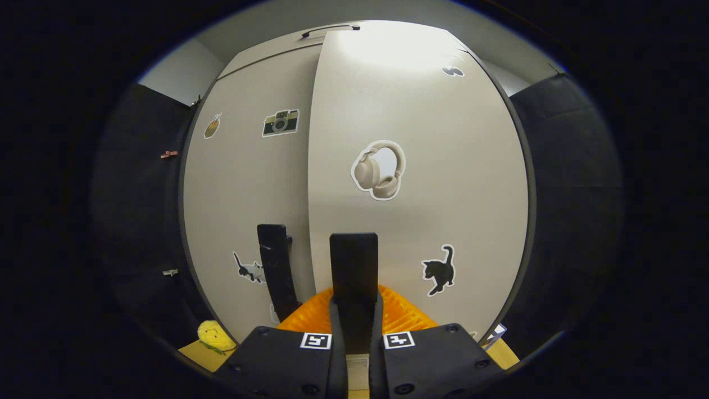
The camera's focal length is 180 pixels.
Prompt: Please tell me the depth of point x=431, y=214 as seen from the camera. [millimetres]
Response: 147

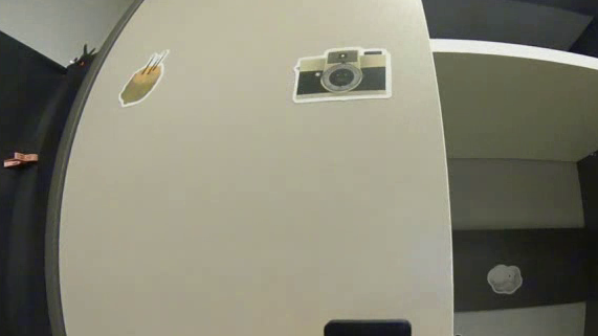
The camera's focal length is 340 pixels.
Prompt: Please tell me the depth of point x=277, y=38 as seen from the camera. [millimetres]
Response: 195

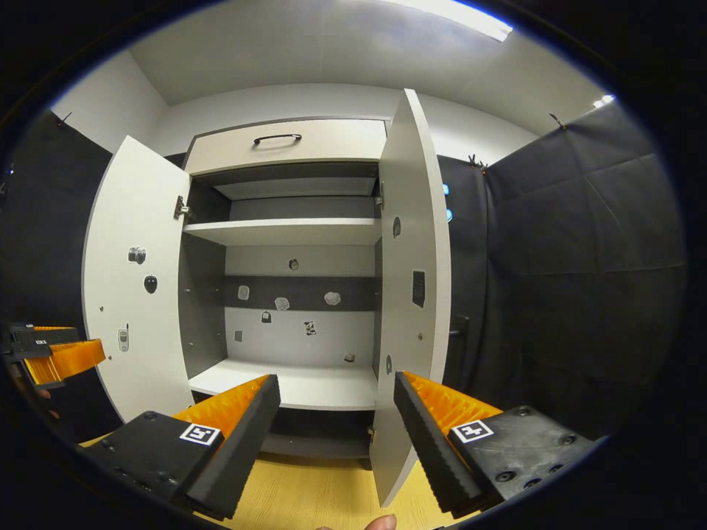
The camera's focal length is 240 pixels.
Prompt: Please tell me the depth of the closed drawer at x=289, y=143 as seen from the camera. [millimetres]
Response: 475

